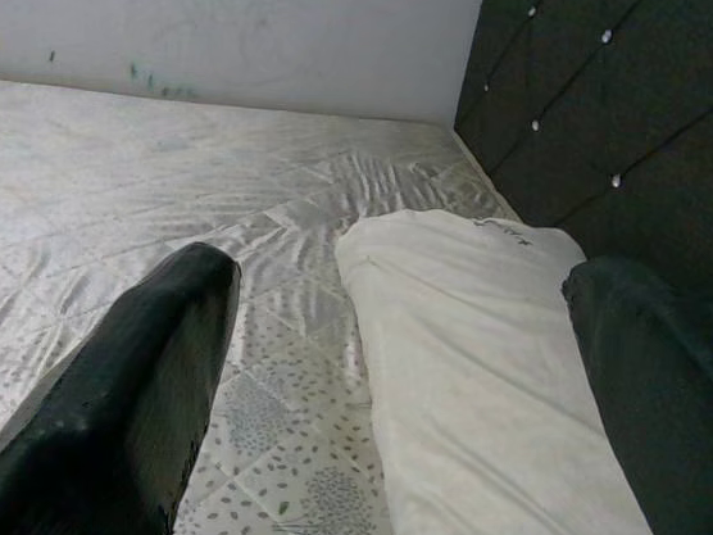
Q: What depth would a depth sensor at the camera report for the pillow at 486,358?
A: 44.7 centimetres
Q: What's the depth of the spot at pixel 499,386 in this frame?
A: 42.1 centimetres
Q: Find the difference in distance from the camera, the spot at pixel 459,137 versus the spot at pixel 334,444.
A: 81.6 centimetres
